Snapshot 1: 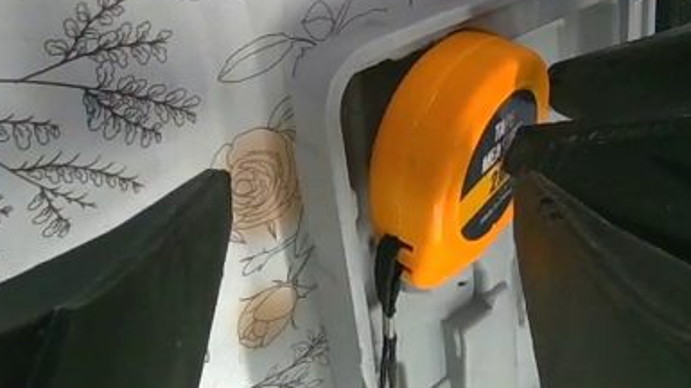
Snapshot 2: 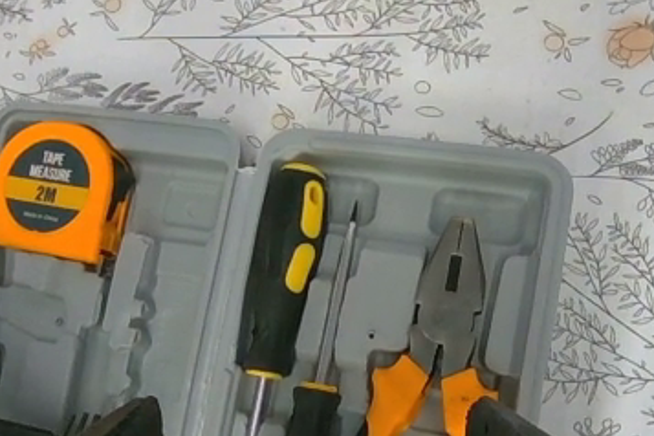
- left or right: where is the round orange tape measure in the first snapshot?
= right
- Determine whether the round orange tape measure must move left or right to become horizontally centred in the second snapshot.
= right
